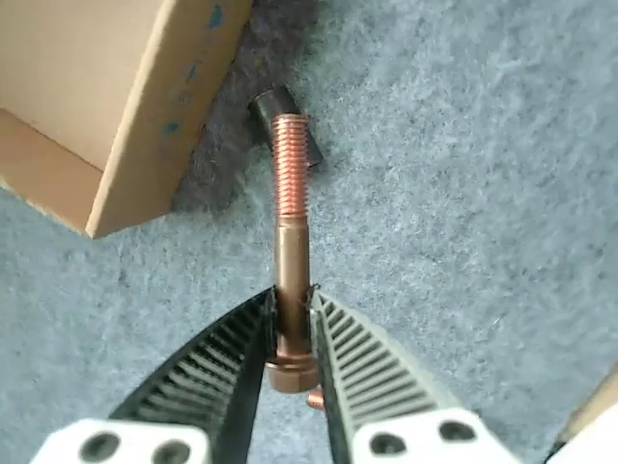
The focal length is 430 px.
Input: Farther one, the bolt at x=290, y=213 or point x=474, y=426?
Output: The bolt at x=290, y=213, it's more distant.
